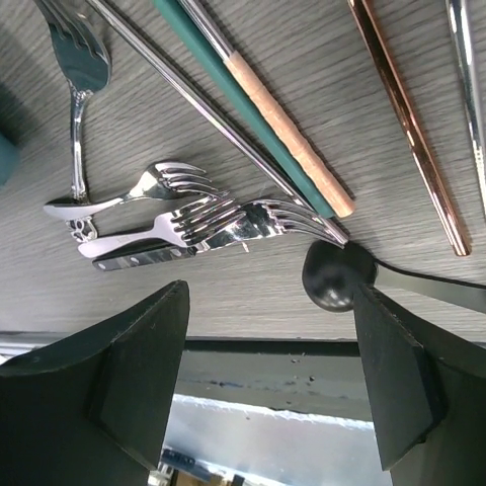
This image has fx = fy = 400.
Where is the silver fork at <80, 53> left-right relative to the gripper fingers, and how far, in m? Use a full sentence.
The lateral offset of the silver fork at <80, 53> from the gripper fingertips is 0.079 meters left.

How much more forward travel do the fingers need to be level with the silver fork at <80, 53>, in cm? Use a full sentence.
Along the gripper's pointing direction, the silver fork at <80, 53> lies ahead of the fingertips by 8.2 centimeters.

